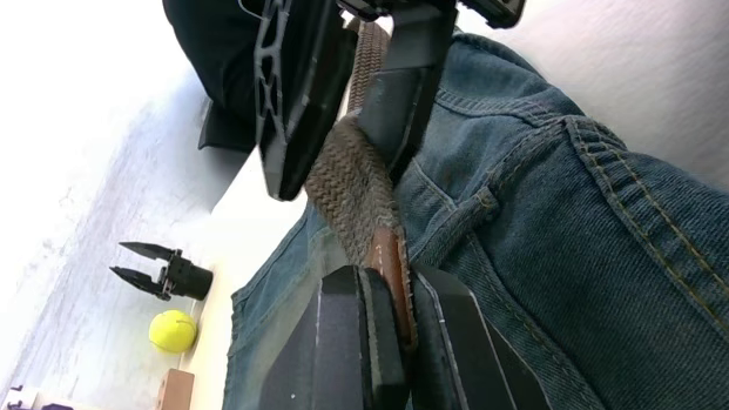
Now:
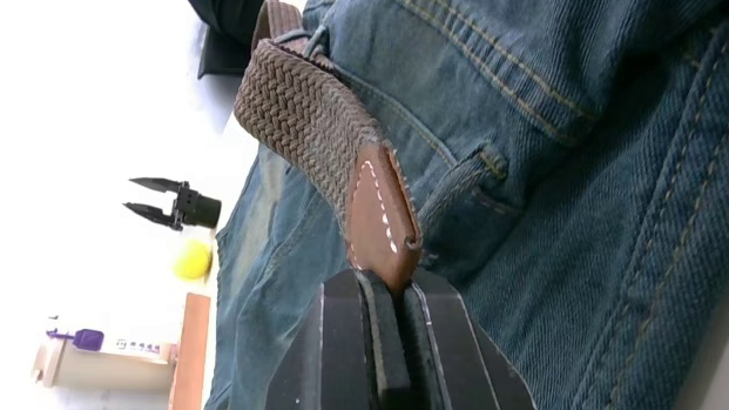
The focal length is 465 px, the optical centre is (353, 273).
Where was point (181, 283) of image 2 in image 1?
[161, 357]
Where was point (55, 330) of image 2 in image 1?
[19, 404]
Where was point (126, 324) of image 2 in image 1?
[98, 401]
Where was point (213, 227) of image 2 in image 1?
[201, 299]
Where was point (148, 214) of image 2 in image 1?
[135, 280]
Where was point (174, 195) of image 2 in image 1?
[164, 263]
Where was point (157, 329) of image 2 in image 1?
[133, 408]
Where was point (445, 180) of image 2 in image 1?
moved
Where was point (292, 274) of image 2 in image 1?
hidden
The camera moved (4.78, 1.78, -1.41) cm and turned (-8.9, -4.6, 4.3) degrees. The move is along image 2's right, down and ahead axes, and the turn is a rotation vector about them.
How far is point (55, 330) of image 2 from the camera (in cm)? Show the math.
Same point in image 1: (19, 404)
Lens distortion: small
Corrected for the turn = (19, 404) rotated by (8.9, 4.6, -4.3) degrees = (89, 345)
Shift in x = 89 - 55 = 34 px
Pixels from centre = 89 - 353 = -264 px
Depth = (focal length * move right - pixels from centre * move ahead) / shift = (465 * 4.78 - (-264) * (-1.41)) / 34 = (2222.7 - 372.24) / 34 = 1850.46 / 34 = 54.4 cm
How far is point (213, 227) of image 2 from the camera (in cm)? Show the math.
Same point in image 1: (201, 299)
Lens distortion: small
Corrected for the turn = (201, 299) rotated by (8.9, 4.6, -4.3) degrees = (241, 237)
Shift in x = 241 - 213 = 28 px
Pixels from centre = 241 - 353 = -112 px
Depth = (focal length * move right - pixels from centre * move ahead) / shift = (465 * 4.78 - (-112) * (-1.41)) / 28 = (2222.7 - 157.92) / 28 = 2064.78 / 28 = 73.7 cm
